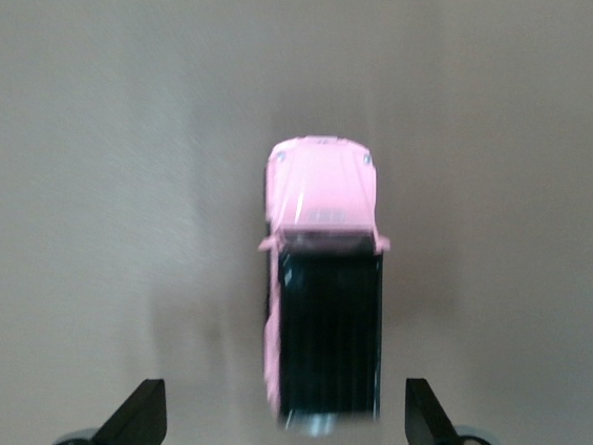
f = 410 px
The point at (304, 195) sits 14.9 cm from the camera.
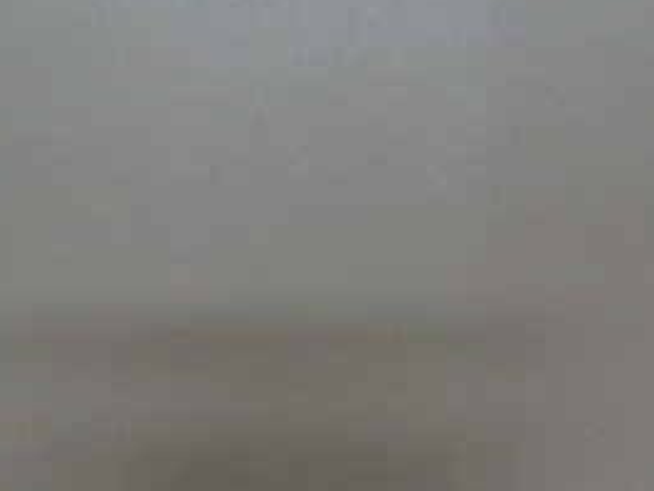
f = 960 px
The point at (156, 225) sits 59.8 cm from the camera.
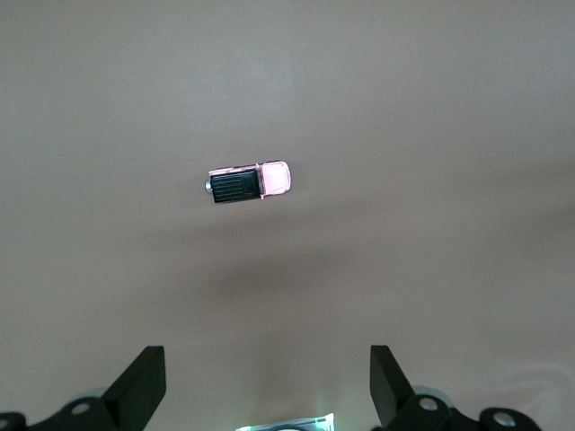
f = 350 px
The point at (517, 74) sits 56.9 cm from the camera.
